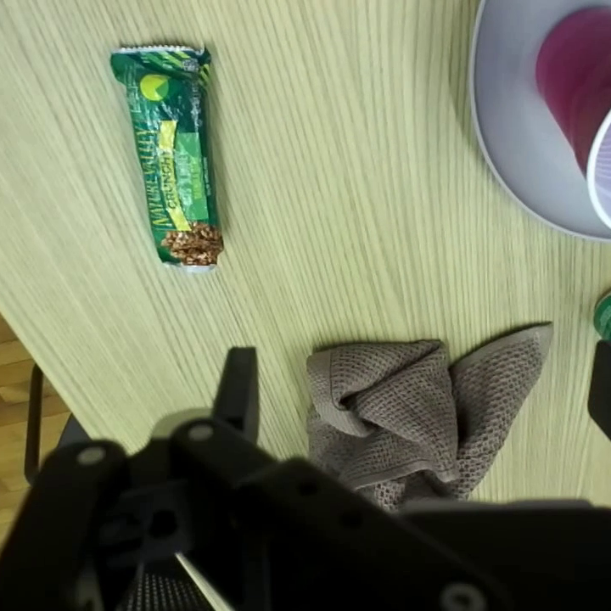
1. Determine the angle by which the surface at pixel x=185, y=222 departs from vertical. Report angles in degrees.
87
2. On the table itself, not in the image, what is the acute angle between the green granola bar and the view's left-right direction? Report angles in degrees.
90
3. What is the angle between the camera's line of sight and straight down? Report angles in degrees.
38
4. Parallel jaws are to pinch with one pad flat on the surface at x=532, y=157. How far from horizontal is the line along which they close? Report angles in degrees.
78
